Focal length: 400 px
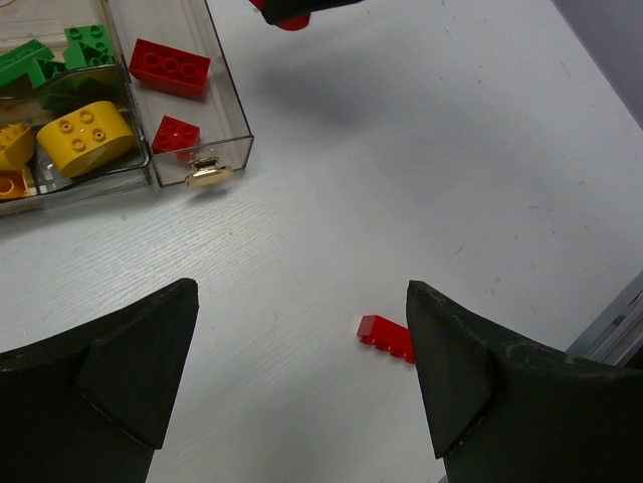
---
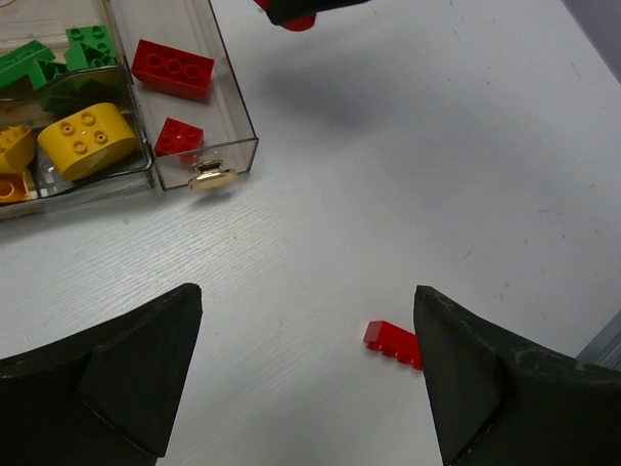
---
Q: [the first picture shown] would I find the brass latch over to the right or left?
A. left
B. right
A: A. left
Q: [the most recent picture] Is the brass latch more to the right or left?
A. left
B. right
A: A. left
